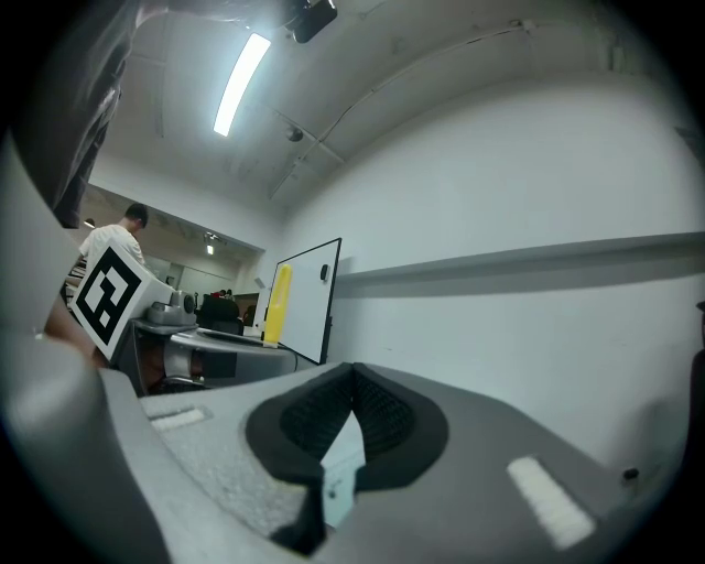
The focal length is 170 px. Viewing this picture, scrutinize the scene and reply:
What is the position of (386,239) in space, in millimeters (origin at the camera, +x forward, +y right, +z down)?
(1186, 246, -296)

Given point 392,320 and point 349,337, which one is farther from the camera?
point 349,337

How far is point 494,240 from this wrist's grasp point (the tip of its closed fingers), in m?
0.952

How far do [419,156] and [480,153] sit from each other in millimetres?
518

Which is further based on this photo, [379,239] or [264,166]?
[264,166]

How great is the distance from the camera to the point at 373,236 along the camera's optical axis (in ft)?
4.215

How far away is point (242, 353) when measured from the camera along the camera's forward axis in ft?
0.343

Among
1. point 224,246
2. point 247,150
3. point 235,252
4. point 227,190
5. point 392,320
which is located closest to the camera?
point 392,320

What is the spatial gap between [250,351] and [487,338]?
1.029m

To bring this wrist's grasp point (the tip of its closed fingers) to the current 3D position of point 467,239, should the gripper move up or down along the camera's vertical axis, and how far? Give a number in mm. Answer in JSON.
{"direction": "up", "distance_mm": 270}

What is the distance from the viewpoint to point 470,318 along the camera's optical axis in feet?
2.641

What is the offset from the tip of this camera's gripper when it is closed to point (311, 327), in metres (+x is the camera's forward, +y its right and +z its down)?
(1.144, -0.317, 0.322)

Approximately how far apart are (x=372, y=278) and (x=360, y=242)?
314 mm

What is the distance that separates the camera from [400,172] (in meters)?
1.273

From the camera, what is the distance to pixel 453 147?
94.7cm

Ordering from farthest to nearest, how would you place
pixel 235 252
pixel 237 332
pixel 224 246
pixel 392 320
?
pixel 235 252 > pixel 224 246 > pixel 237 332 > pixel 392 320

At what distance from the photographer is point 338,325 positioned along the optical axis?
151.6cm

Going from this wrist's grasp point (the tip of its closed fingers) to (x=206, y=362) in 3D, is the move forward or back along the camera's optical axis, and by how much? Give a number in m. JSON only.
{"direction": "back", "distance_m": 0.023}

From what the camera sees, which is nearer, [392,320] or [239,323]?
[392,320]

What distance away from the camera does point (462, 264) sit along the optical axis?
2.865ft

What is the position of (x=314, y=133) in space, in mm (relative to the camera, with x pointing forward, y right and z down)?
(1813, -522, -2005)

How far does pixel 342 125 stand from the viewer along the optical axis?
1.605 m

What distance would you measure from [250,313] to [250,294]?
122.8 cm

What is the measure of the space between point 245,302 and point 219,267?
2.094 m

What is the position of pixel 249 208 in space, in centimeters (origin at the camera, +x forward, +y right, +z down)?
(271.1, -195.2, -134.9)

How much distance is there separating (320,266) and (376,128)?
71.59 inches

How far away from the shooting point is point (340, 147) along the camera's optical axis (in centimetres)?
190.5
